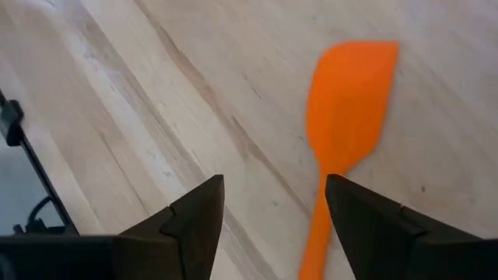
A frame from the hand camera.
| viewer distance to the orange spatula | 5.2 in |
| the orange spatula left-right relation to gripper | right |
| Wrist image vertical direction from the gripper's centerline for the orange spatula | up |
